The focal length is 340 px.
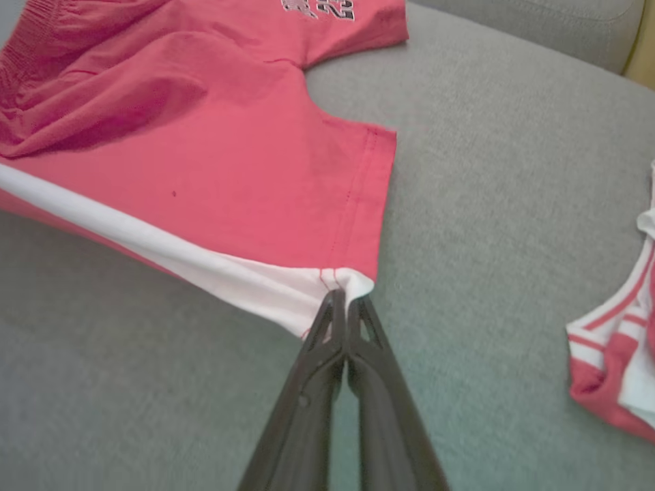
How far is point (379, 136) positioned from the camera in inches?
8.11

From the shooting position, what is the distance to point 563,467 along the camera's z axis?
0.13 m

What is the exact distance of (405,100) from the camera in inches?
9.16

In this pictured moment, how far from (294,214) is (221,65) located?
123 mm

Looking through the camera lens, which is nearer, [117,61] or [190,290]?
[190,290]

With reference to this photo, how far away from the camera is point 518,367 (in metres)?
0.15

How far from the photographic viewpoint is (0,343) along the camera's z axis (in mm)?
177

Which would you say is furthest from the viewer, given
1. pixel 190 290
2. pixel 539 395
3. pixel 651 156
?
pixel 651 156

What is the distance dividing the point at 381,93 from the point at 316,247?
0.13 m

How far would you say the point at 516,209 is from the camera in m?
0.19

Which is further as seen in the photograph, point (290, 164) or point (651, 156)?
point (651, 156)

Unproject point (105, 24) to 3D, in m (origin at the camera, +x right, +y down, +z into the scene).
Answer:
(-0.154, -0.153, 0.246)

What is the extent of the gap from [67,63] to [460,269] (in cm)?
29.5

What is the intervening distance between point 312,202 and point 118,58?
0.596ft

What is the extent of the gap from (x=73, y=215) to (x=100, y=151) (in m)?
0.08

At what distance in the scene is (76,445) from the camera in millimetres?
154

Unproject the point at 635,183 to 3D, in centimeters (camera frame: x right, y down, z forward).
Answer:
(19.2, -4.0, 20.0)

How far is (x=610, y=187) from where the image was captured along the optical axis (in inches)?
7.77

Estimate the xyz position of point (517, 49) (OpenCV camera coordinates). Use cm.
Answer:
(15.5, -16.1, 27.6)

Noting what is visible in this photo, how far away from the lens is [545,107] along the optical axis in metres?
0.23

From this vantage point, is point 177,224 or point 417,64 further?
point 417,64

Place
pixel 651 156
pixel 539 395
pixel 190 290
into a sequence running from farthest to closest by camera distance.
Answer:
1. pixel 651 156
2. pixel 190 290
3. pixel 539 395

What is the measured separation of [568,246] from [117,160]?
26.0 cm
